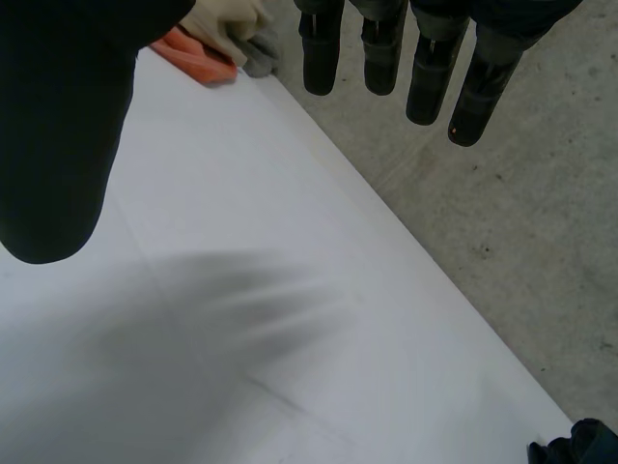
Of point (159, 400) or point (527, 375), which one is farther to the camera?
point (527, 375)

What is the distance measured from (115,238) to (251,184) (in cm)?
17.2

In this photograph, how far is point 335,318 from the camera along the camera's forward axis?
0.30m

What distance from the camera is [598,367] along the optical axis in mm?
535

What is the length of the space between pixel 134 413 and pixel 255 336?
86 millimetres

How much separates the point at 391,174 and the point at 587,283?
346mm

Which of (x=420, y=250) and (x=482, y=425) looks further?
(x=420, y=250)

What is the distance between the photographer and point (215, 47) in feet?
1.76

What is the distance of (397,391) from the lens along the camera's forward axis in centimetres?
28.8

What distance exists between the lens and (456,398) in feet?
1.13

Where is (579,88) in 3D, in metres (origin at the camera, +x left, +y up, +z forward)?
(-0.399, 0.204, 0.549)

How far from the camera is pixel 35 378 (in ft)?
0.45

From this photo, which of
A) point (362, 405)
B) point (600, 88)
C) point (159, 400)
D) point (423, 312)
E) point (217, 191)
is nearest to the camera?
point (159, 400)

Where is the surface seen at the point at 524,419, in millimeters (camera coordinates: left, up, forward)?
(-246, -214, 424)

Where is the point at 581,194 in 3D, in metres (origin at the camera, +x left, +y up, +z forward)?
(-0.401, 0.049, 0.547)

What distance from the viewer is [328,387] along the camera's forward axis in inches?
9.49

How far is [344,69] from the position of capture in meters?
0.76

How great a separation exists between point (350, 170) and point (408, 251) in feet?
0.65

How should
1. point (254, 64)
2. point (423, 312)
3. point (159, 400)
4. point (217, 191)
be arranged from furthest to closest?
point (254, 64)
point (423, 312)
point (217, 191)
point (159, 400)

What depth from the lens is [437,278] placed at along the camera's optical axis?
0.59 meters

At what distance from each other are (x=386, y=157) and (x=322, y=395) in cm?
55.3

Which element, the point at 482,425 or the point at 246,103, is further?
the point at 246,103

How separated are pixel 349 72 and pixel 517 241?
44.2cm
